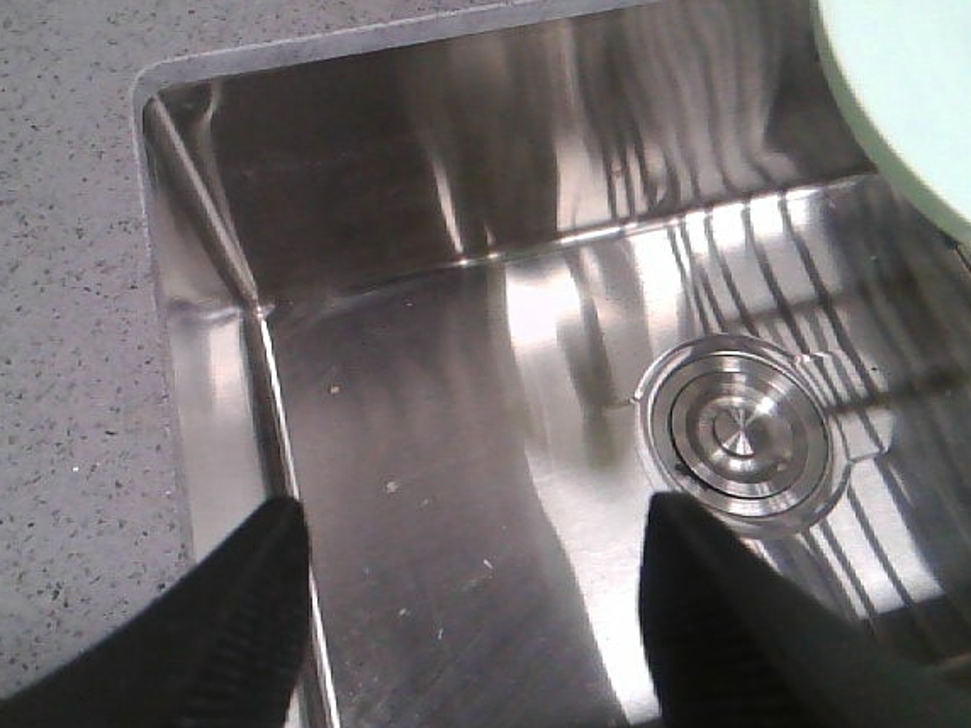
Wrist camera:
remaining gripper advance to the drain located at (737,431) - 36.3 cm
the drain located at (737,431) left/right of gripper - Right
